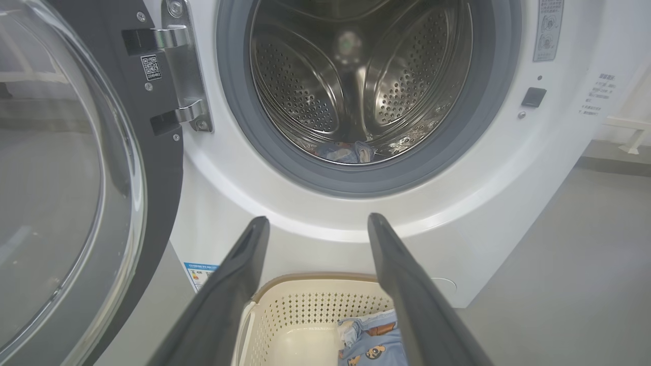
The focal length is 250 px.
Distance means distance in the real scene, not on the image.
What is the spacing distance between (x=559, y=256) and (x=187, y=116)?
0.93 m

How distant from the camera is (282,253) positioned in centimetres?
42.7

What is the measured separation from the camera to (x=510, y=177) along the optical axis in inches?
13.08

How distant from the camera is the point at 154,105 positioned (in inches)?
8.96

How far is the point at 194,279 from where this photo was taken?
0.49 meters

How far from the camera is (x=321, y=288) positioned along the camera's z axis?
0.46m

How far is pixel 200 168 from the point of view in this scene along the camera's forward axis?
32.9 cm

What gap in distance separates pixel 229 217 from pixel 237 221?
0.01 meters

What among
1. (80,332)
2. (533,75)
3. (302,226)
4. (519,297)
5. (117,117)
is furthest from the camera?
(519,297)

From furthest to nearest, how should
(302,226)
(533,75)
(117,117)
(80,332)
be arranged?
(302,226) > (533,75) > (117,117) > (80,332)

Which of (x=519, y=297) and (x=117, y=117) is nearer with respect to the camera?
(x=117, y=117)

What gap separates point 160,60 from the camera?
22.5 cm

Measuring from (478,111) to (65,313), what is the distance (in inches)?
16.62

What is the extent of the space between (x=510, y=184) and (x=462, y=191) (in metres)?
0.06

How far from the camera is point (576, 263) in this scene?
642mm

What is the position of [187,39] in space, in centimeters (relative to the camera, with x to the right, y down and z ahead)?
(-14.1, -14.0, 24.8)

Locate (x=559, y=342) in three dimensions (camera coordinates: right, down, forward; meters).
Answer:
(0.470, 0.334, 0.474)

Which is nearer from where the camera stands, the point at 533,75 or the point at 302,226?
the point at 533,75

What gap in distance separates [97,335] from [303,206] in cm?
27.0

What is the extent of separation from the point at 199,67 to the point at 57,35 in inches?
4.97

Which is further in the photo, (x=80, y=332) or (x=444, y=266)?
(x=444, y=266)

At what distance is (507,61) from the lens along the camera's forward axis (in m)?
0.26

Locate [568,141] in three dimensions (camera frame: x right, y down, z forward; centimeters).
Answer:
(29.9, -4.4, 29.6)
